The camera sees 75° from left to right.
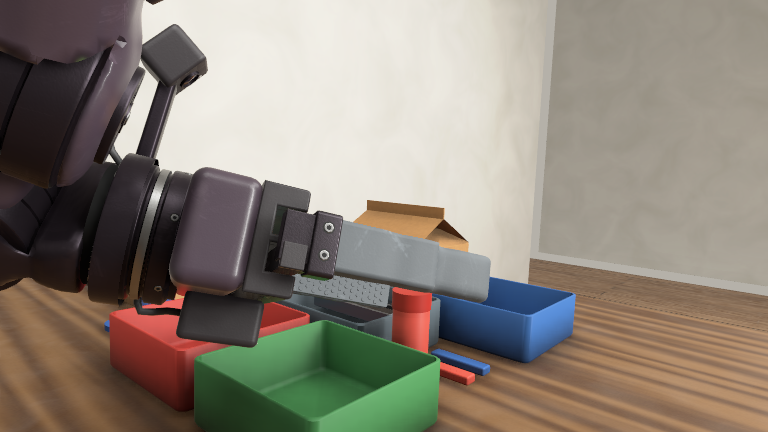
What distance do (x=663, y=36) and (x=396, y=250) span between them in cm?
575.1

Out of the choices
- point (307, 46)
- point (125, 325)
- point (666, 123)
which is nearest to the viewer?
point (125, 325)

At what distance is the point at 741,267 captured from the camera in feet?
15.239

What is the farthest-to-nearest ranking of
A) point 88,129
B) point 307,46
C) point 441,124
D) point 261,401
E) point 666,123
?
point 666,123 > point 441,124 > point 307,46 > point 261,401 > point 88,129

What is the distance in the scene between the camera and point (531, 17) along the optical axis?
11.560 ft

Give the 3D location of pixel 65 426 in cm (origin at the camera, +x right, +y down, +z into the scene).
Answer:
(-22.4, 14.8, 35.5)

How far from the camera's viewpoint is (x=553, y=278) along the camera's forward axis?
4512 millimetres

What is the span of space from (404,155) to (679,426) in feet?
7.383

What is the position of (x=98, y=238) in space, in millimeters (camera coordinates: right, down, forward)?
(-114, 9, 201)

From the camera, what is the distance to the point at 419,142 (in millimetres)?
2672

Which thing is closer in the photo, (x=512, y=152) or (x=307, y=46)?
(x=307, y=46)

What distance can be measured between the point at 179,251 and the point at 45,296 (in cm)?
60.7

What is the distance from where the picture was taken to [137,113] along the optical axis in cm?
155.4

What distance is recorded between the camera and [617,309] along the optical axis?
2.333ft

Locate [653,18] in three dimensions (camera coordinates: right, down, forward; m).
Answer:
(2.665, -1.953, 4.995)

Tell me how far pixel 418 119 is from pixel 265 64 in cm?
98.2

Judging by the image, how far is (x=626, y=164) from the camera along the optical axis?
5229 mm

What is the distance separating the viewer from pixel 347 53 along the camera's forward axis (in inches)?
86.94

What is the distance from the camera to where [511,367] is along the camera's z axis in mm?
490

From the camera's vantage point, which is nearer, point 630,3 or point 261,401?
point 261,401

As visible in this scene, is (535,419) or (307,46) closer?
(535,419)

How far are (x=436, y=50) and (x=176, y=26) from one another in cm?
262.0

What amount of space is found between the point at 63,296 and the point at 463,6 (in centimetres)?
269.4
